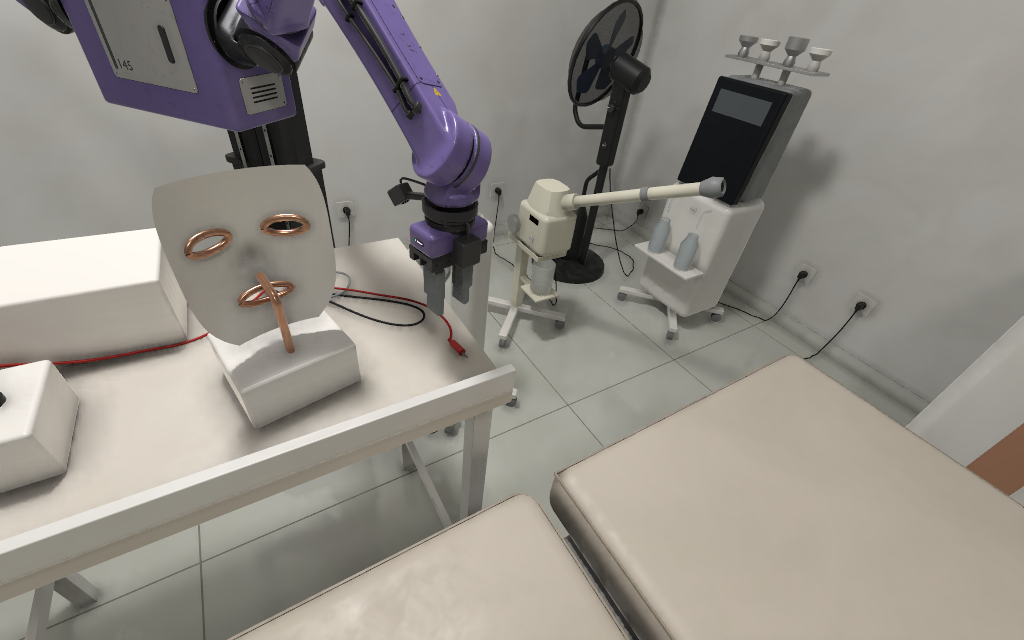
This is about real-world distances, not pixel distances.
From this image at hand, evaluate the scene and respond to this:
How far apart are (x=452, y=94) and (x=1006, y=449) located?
7.672 ft

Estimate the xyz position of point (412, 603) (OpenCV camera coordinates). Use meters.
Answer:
(-0.121, 0.344, 0.522)

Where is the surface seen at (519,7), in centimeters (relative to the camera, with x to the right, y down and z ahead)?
(3.5, -144.4, 198.8)

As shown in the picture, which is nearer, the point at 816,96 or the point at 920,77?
the point at 920,77

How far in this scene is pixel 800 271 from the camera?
6.807ft

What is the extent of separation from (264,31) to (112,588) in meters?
1.315

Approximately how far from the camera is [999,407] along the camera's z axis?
1.152 m

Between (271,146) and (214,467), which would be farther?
(271,146)

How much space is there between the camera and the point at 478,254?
55.5 cm

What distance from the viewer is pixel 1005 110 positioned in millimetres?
1413

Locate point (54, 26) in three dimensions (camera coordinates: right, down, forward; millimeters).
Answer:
(-890, -571, 838)

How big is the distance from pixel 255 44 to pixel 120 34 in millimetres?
296

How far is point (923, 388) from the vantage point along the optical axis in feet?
5.860

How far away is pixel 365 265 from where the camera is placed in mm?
837

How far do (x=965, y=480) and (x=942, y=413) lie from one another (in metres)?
0.699

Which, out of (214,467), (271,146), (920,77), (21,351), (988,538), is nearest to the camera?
(214,467)

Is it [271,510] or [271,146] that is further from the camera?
[271,510]

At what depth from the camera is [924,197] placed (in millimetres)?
1636

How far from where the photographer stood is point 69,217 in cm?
160.2

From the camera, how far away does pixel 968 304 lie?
160.6 cm

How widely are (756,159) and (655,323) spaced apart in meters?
0.838

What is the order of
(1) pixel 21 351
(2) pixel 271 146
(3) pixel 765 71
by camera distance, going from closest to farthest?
(1) pixel 21 351 → (2) pixel 271 146 → (3) pixel 765 71

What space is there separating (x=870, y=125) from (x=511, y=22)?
1586 mm
